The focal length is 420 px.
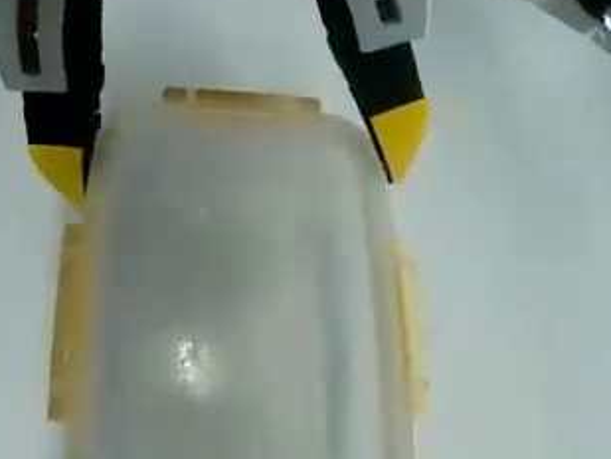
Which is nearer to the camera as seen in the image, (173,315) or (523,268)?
(173,315)

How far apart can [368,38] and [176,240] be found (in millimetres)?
111

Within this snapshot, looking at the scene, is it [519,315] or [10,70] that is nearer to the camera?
[10,70]

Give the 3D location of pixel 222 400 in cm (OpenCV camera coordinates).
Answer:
(-3.2, 6.8, 15.4)

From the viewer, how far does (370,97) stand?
0.135 m

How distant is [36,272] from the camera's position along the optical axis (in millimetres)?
172

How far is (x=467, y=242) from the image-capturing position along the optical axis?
0.246m

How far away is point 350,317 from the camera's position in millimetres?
185

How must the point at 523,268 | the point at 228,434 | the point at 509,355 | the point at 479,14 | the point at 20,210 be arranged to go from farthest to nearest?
the point at 479,14 → the point at 523,268 → the point at 509,355 → the point at 20,210 → the point at 228,434

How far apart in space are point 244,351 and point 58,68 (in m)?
0.128

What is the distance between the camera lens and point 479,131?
11.73 inches

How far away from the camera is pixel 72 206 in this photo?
19.1cm

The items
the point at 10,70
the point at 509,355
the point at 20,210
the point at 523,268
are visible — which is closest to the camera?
the point at 10,70

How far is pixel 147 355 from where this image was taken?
0.154m

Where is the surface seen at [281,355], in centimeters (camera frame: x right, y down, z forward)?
(-0.9, 5.2, 16.8)

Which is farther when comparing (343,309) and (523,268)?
(523,268)

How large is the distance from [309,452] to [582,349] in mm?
216

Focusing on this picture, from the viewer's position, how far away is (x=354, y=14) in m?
0.109

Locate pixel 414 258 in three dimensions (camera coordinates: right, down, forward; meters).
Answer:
(0.062, 0.015, 0.229)

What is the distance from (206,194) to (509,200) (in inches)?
8.35

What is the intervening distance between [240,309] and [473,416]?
0.466ft

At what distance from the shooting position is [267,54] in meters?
0.273
